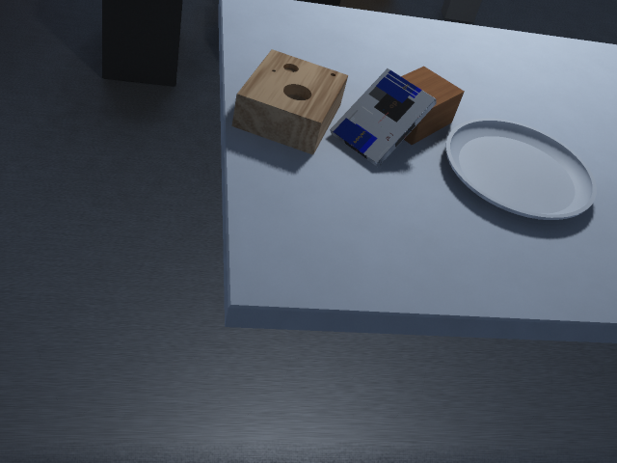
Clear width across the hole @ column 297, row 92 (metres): 0.032 m
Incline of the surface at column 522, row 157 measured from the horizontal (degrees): 0°
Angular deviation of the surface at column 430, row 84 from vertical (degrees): 90°
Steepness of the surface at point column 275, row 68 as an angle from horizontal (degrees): 0°
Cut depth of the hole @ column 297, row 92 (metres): 0.014 m
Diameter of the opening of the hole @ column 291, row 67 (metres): 0.018 m
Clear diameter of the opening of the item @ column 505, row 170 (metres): 0.167 m
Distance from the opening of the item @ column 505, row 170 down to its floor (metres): 0.013 m
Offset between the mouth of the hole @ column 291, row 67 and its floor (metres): 0.006 m
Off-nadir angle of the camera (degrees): 48°
